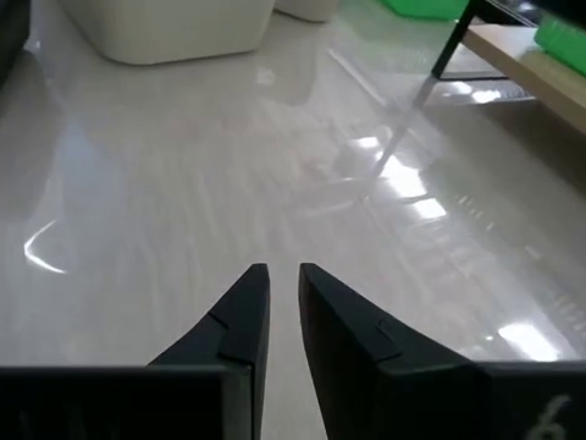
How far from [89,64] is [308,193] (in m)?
0.16

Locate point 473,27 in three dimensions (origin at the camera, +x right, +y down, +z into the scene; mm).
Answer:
(141, -151, 326)

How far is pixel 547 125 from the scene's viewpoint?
1.134 ft

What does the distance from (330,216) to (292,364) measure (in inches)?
3.19

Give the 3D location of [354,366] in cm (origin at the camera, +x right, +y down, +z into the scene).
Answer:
(1.1, 2.5, 7.1)

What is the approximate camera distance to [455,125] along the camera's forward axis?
0.30m

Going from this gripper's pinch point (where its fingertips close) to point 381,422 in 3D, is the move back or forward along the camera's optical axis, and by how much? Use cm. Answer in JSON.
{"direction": "back", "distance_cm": 4.8}

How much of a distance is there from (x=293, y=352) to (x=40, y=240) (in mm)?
108

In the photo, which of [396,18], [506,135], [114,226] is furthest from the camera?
[396,18]

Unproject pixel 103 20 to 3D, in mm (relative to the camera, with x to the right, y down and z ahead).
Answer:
(-110, -116, 222)

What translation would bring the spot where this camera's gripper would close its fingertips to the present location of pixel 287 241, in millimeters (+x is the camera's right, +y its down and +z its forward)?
(-4, -9, 76)

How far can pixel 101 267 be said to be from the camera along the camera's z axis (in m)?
0.15

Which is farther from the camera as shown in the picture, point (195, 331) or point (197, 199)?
point (197, 199)

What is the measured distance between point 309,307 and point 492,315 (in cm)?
13.1

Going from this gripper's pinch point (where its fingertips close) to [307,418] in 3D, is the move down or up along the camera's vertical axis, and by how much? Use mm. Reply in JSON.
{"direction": "down", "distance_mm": 49}

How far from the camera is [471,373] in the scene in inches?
1.69

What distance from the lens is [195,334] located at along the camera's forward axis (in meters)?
0.07

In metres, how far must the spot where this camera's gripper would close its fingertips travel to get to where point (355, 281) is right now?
0.08

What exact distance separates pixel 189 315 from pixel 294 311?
0.138ft

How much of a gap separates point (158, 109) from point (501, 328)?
20.8 centimetres

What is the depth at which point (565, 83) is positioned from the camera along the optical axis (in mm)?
283

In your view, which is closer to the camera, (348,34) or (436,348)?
(436,348)

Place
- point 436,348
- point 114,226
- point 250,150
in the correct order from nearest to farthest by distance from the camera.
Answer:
1. point 436,348
2. point 114,226
3. point 250,150

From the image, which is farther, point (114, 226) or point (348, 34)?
point (348, 34)

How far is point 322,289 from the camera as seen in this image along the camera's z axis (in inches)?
3.55

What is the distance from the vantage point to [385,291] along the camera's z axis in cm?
18.3

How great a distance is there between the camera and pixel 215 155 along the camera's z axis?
0.21m
